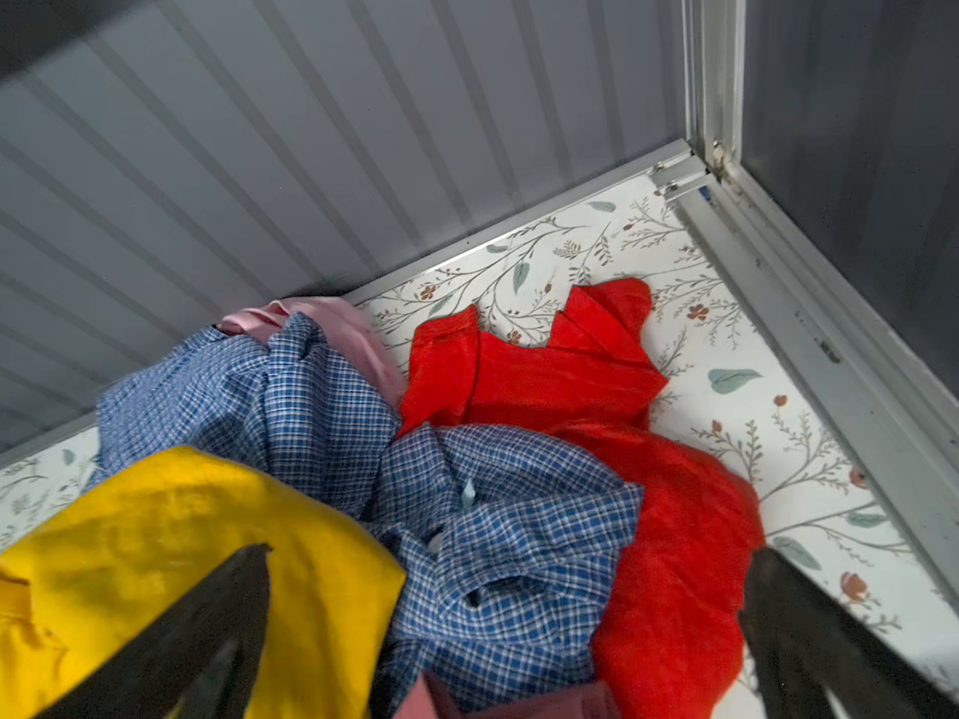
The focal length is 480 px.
Operator: Relative to the blue checked garment @ [293, 401], is steering to the right a move away from or toward it?
(A) toward (B) away from
Robot: B
Operator: If a hook dragged the yellow garment @ [160, 549] horizontally until it lined up with the picture's centre, would it move left or right?
(A) right (B) left
Robot: A
